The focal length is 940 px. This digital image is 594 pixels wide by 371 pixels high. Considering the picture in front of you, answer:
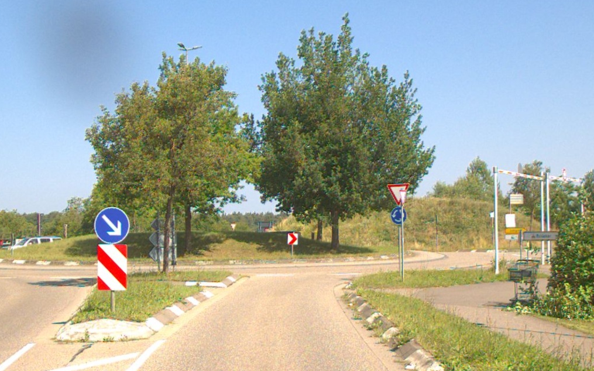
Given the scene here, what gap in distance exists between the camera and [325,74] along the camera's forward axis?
4881 centimetres

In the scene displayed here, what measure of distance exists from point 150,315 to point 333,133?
106 ft

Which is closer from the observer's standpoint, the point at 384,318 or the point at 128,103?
the point at 384,318

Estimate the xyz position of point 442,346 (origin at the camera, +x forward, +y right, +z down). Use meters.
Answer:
(11.96, 1.84, 1.95)

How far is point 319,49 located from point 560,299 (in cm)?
3161

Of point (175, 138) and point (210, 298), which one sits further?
point (175, 138)

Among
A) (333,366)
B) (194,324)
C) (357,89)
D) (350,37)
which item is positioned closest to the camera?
(333,366)

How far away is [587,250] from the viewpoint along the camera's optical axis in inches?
885

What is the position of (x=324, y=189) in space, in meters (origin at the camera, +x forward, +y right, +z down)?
(46.98, 1.34, 0.20)

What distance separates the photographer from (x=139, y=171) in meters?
28.5

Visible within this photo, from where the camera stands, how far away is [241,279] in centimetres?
3340

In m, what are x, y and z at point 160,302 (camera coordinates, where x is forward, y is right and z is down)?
(18.36, -2.69, 2.17)

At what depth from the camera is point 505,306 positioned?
77.1 ft

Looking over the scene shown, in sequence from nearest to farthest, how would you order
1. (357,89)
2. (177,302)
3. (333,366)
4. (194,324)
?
1. (333,366)
2. (194,324)
3. (177,302)
4. (357,89)

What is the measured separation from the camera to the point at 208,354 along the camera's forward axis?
40.4 ft

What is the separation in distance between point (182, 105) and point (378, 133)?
22132 mm

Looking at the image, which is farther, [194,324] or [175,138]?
[175,138]

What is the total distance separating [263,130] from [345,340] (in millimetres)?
35503

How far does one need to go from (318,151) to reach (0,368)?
37.8m

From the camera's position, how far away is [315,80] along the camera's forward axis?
159ft

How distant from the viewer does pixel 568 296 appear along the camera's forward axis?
2190cm

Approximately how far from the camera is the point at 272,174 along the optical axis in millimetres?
48318

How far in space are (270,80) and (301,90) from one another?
5.90ft
